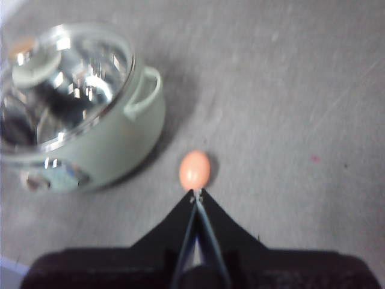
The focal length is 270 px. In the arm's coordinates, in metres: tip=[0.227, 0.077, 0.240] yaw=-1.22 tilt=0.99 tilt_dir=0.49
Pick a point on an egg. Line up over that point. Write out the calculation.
Egg: pixel (194, 169)
Spot straight below the gripper: (234, 276)
Gap right in the picture ≈ -0.043 m
Gap up in the picture ≈ 0.125 m
Picture right, in the arm's axes = (cos(yaw), sin(yaw)) = (cos(-1.22), sin(-1.22)) = (0.344, -0.939)
Picture up, in the arm's axes = (-sin(yaw), cos(yaw)) = (0.939, 0.344)
Move = gap right * picture right + gap up * picture up = -0.043 * (0.344, -0.939) + 0.125 * (0.939, 0.344) = (0.103, 0.083) m
Target = tip + move = (0.227, 0.077) + (0.103, 0.083) = (0.330, 0.160) m
Length of the move = sqrt(0.103^2 + 0.083^2) = 0.132 m
Lined up already (within 0.02 m)? 0.132 >= 0.02, so no
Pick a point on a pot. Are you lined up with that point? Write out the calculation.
Pot: pixel (78, 108)
Spot straight below the gripper: (234, 276)
Gap right in the picture ≈ -0.257 m
Gap up in the picture ≈ 0.277 m
Picture right, in the arm's axes = (cos(yaw), sin(yaw)) = (cos(-1.22), sin(-1.22)) = (0.344, -0.939)
Picture up, in the arm's axes = (-sin(yaw), cos(yaw)) = (0.939, 0.344)
Move = gap right * picture right + gap up * picture up = -0.257 * (0.344, -0.939) + 0.277 * (0.939, 0.344) = (0.172, 0.337) m
Target = tip + move = (0.227, 0.077) + (0.172, 0.337) = (0.399, 0.414) m
Length of the move = sqrt(0.172^2 + 0.337^2) = 0.378 m
Lined up (within 0.02 m)? 0.378 >= 0.02, so no
